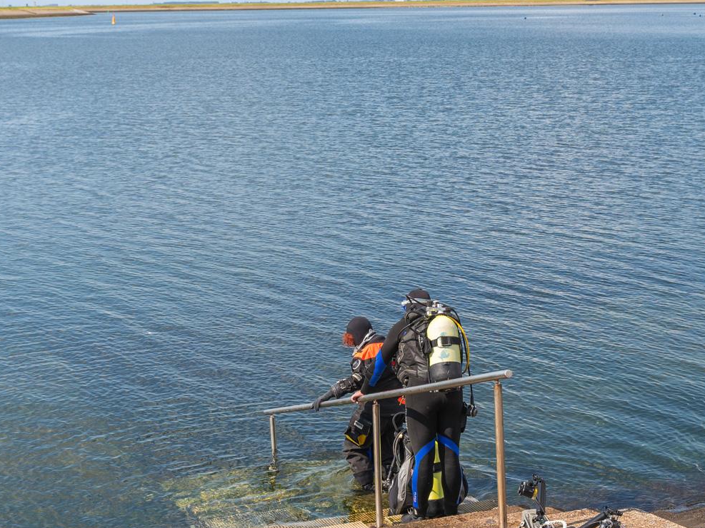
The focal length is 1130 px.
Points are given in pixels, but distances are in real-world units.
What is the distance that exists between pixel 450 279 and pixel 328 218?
22.8ft

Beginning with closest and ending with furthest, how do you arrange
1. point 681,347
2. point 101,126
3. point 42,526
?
1. point 42,526
2. point 681,347
3. point 101,126

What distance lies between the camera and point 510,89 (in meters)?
64.7

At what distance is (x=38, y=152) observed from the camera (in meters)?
40.5

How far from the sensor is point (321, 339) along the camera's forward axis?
694 inches

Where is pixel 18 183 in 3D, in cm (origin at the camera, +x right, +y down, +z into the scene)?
(-956, -232, 3355)

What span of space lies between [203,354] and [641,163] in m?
21.0

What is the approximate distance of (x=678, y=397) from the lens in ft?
48.4

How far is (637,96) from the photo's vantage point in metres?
58.3

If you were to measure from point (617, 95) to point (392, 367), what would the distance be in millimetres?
52494

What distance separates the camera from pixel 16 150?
40850mm

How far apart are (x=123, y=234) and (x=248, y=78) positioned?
2138 inches

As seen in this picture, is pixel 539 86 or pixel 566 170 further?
pixel 539 86

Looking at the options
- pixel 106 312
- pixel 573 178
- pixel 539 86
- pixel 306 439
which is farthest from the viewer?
pixel 539 86

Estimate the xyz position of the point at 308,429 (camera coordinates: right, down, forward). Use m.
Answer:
(-0.55, 2.08, 14.33)

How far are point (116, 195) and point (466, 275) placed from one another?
13270 millimetres

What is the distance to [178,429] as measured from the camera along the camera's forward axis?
46.8 ft

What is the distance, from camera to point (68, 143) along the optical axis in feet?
141

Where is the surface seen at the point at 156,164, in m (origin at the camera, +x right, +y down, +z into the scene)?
(-6.23, -3.19, 36.75)

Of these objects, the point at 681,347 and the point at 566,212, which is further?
the point at 566,212

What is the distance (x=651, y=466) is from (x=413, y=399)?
5.01 m

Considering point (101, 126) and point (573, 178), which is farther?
point (101, 126)

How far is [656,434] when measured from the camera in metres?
13.7
